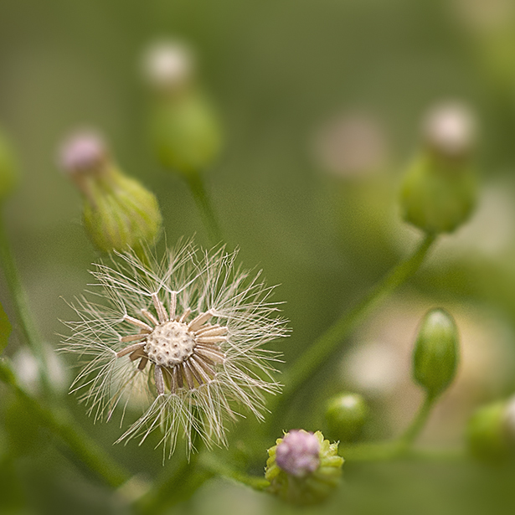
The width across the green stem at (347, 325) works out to 0.1 centimeters.
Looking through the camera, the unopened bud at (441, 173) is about 7.2 centimeters away.
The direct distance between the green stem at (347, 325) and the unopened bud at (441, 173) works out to 1.1 centimeters.
